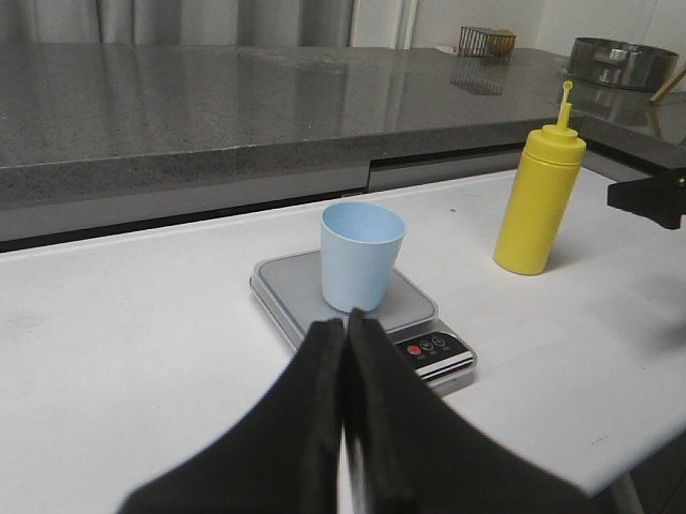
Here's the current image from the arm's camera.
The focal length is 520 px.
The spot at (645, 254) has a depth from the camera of 72 cm.
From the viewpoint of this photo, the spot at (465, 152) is 89 cm away.
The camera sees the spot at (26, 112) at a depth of 66 cm.
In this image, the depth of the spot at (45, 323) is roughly 47 cm.
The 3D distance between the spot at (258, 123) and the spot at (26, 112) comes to 28 cm.
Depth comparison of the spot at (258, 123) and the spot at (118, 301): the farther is the spot at (258, 123).
